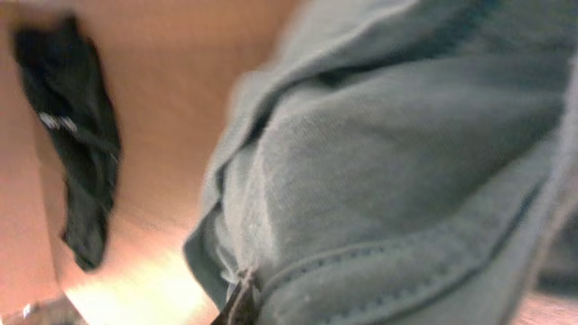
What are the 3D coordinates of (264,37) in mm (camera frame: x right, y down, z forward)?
(-20, -112, 264)

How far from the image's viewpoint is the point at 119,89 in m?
0.447

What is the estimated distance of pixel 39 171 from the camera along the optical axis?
793 mm

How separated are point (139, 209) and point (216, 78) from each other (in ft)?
0.901

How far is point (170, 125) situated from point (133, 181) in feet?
0.489

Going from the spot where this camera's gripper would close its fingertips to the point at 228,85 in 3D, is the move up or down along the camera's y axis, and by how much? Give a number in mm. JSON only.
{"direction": "up", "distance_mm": 113}

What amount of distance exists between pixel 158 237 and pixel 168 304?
109 mm

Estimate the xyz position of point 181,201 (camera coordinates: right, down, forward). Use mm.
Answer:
(-139, 53, 386)

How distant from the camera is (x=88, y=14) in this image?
1.570 feet

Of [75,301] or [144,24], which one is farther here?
[75,301]

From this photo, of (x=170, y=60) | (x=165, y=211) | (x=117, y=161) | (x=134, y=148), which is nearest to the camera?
(x=170, y=60)

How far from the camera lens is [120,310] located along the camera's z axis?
578 millimetres

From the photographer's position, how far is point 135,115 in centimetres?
42.7

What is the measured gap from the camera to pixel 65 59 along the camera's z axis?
472mm

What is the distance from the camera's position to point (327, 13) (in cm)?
21.7

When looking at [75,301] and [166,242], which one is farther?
[75,301]

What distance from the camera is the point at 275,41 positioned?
0.256m

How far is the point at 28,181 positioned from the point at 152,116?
2.128ft

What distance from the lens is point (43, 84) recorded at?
0.465m

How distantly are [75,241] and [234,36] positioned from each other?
583mm

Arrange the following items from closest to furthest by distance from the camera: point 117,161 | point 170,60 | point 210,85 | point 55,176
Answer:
point 210,85 < point 170,60 < point 117,161 < point 55,176

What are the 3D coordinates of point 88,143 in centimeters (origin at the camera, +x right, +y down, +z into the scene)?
(-32.0, -2.9, 46.9)

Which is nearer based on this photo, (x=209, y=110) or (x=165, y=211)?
(x=209, y=110)

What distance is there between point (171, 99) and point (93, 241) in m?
0.387

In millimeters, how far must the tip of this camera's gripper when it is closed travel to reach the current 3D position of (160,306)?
470

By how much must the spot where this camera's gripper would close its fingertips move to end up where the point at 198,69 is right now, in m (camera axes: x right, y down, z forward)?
(-0.098, -0.138, 0.232)
